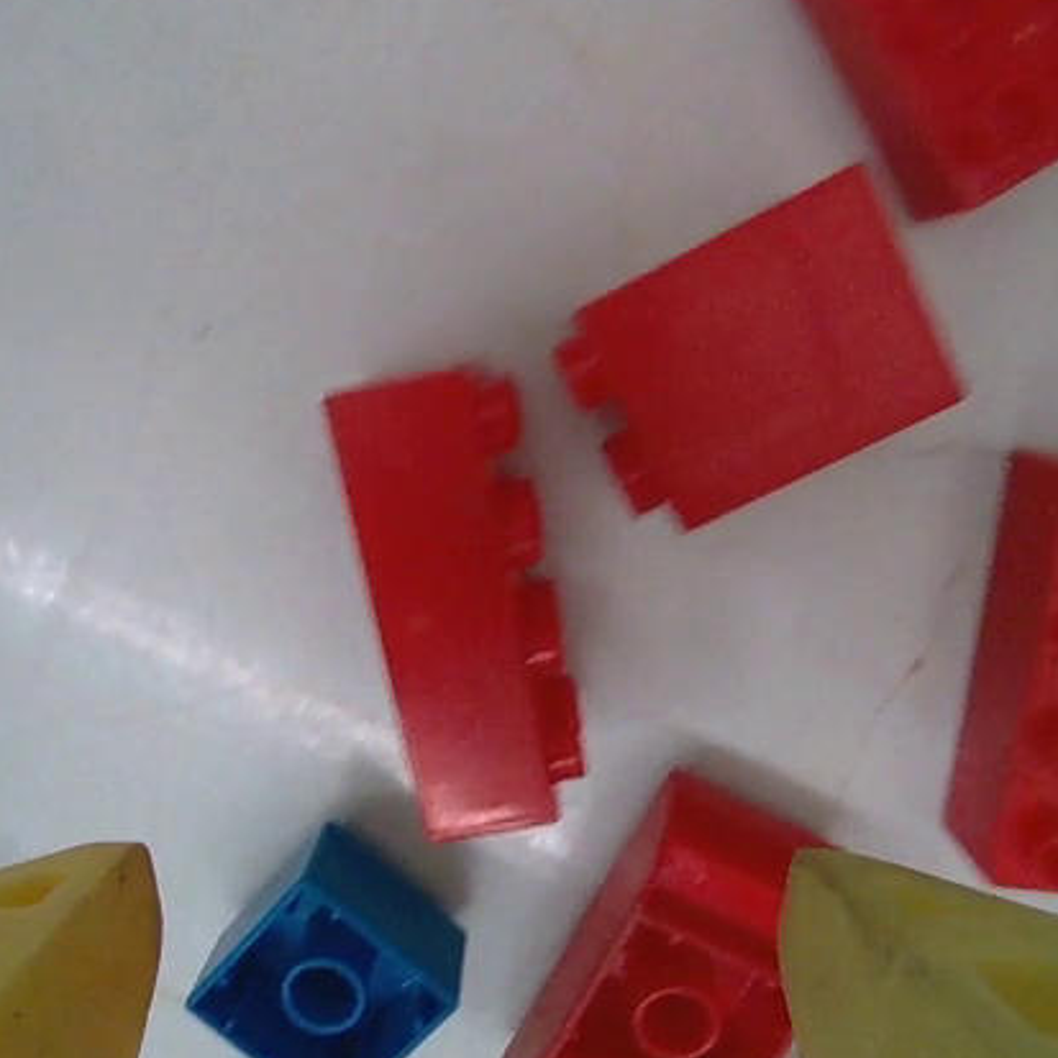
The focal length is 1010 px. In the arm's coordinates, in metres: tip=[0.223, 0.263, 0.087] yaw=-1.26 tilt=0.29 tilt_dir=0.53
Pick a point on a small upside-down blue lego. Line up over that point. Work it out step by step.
Small upside-down blue lego: at (329, 967)
Where the gripper would land: (492, 728)
Gap right in the picture: about -0.025 m
Gap up in the picture: about -0.045 m
Picture right, in the arm's axes = (cos(yaw), sin(yaw)) = (cos(-1.26), sin(-1.26)) = (0.306, -0.952)
Picture up, in the arm's axes = (-sin(yaw), cos(yaw)) = (0.952, 0.306)
Move = gap right * picture right + gap up * picture up = -0.025 * (0.306, -0.952) + (-0.045) * (0.952, 0.306) = (-0.050, 0.010) m
Goal = tip + move = (0.223, 0.263) + (-0.050, 0.010) = (0.173, 0.273) m
Distance to move = sqrt((-0.050)^2 + 0.010^2) = 0.051 m
Already lined up (within 0.02 m)? 0.051 >= 0.02, so no
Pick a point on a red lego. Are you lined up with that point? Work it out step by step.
Red lego: at (669, 1000)
Where the gripper would land: (492, 728)
Gap right in the picture: about 0.027 m
Gap up in the picture: about -0.050 m
Picture right, in the arm's axes = (cos(yaw), sin(yaw)) = (cos(-1.26), sin(-1.26)) = (0.306, -0.952)
Picture up, in the arm's axes = (-sin(yaw), cos(yaw)) = (0.952, 0.306)
Move = gap right * picture right + gap up * picture up = 0.027 * (0.306, -0.952) + (-0.050) * (0.952, 0.306) = (-0.039, -0.041) m
Goal = tip + move = (0.223, 0.263) + (-0.039, -0.041) = (0.184, 0.222) m
Distance to move = sqrt((-0.039)^2 + (-0.041)^2) = 0.057 m
Lined up (within 0.02 m)? 0.057 >= 0.02, so no
